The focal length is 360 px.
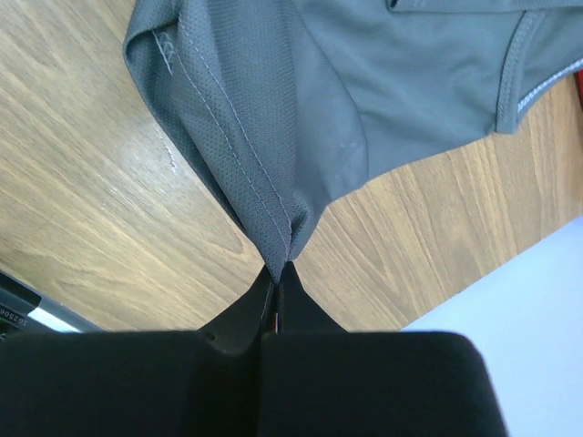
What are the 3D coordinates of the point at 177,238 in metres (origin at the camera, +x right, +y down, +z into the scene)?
(-0.077, 0.012, 0.237)

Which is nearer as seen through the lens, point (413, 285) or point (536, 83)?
point (536, 83)

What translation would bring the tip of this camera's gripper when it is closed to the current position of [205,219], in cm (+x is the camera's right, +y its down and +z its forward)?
(-5.2, -2.0, 8.7)

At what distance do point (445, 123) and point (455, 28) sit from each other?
0.056 metres

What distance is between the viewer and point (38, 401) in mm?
30

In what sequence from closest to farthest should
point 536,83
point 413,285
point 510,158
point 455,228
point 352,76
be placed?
point 352,76 → point 536,83 → point 510,158 → point 455,228 → point 413,285

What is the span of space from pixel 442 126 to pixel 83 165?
22.0cm

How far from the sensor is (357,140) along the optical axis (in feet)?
0.711

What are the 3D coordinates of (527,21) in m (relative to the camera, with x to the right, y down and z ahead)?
(0.139, -0.119, 0.211)

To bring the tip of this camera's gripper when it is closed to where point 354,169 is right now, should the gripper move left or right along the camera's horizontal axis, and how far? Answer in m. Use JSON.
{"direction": "right", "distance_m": 0.045}

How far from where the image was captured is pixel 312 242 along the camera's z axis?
27.2 cm

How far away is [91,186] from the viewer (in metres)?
0.203

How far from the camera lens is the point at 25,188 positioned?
0.193 m

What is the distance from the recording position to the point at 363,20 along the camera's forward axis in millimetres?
190

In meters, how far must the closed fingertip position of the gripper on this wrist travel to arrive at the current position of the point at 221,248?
0.112

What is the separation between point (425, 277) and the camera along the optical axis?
1.097 feet

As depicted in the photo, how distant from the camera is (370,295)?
12.80 inches

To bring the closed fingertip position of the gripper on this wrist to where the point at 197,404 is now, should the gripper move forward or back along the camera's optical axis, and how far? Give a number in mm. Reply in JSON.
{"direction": "back", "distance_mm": 111}

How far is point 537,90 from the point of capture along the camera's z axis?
0.234 metres

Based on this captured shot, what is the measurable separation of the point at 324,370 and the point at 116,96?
7.63 inches

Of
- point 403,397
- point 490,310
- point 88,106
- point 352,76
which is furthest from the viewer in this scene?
point 490,310

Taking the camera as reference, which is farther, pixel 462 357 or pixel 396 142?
pixel 396 142

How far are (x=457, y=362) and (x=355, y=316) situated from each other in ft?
1.040

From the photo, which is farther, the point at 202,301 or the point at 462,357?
the point at 202,301

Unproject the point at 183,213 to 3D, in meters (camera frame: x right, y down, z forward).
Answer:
(-0.071, -0.004, 0.229)

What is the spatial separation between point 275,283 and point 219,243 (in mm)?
141

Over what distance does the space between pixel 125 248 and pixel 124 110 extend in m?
0.090
